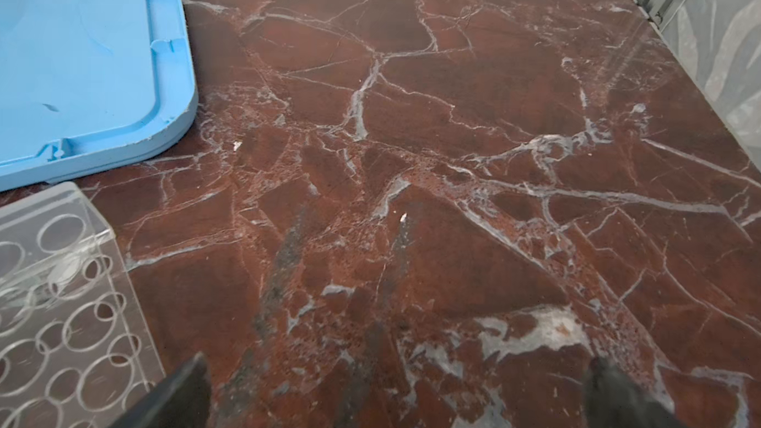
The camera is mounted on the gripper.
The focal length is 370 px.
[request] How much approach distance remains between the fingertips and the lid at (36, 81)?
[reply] 15.2 cm
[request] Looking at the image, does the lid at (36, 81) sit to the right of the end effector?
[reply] no
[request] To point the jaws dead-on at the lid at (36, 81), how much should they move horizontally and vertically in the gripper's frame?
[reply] 20.2 cm left, 2.9 cm up
